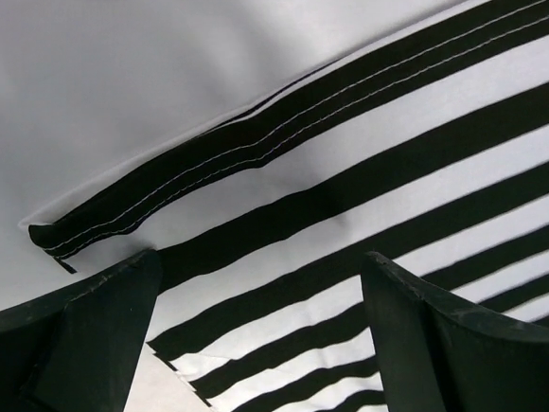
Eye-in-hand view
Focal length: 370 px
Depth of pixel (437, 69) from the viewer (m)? 0.136
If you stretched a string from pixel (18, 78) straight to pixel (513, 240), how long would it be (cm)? 22.0
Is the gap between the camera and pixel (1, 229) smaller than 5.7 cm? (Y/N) N.
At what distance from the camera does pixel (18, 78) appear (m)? 0.110
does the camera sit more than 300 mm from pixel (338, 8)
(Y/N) N.
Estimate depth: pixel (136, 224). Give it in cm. 14.2
